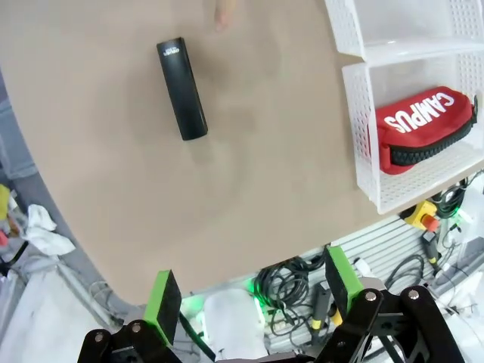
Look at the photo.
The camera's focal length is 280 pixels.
The stapler is approximately one inch in width.
